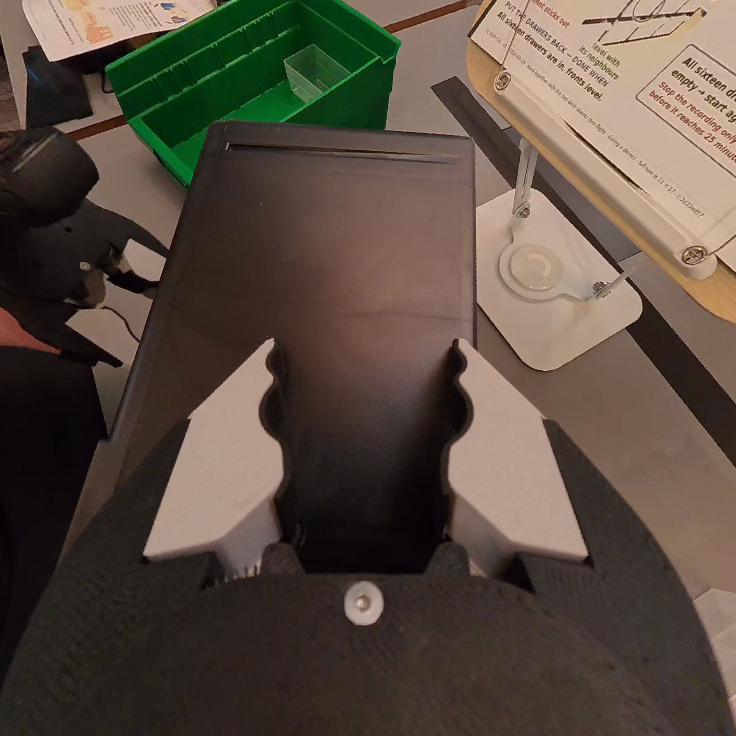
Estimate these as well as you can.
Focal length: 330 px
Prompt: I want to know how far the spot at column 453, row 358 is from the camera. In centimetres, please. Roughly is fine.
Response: about 13 cm

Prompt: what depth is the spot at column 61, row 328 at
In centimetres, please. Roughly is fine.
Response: about 21 cm

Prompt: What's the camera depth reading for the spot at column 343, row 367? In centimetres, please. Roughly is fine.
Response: about 14 cm

